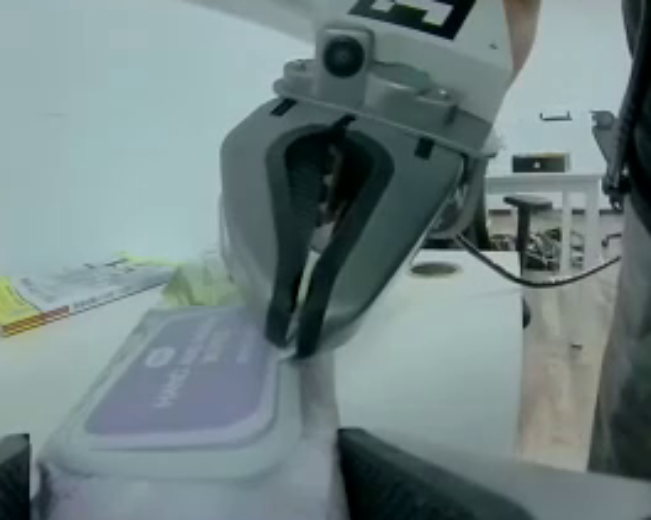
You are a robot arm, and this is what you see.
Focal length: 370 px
what's the real distance the spot at pixel <144, 481> to the spot at pixel <112, 415>
Answer: 2.5 cm
what's the real distance the spot at pixel <112, 193> to the spot at pixel <245, 255>
[A] 226.2 cm [B] 59.1 cm [C] 115.7 cm
Answer: B
what's the real distance the spot at pixel <215, 89> to the spot at pixel <469, 442>
[A] 40.8 cm [B] 19.6 cm [C] 177.9 cm [D] 85.2 cm
Answer: D
